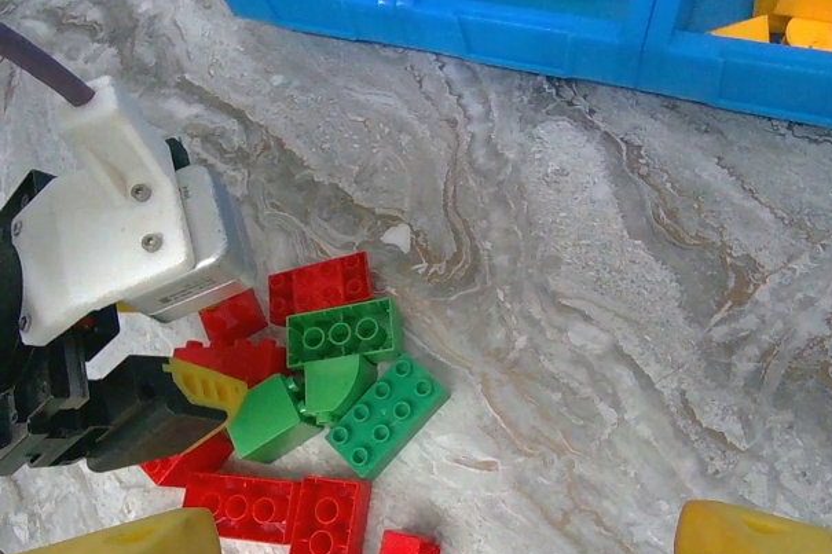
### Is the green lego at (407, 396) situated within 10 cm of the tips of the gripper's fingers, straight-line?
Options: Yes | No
No

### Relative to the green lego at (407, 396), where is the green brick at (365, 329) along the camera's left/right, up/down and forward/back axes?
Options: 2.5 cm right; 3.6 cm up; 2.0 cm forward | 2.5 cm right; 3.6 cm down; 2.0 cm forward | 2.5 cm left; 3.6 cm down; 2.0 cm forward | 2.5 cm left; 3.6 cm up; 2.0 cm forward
2.5 cm left; 3.6 cm up; 2.0 cm forward

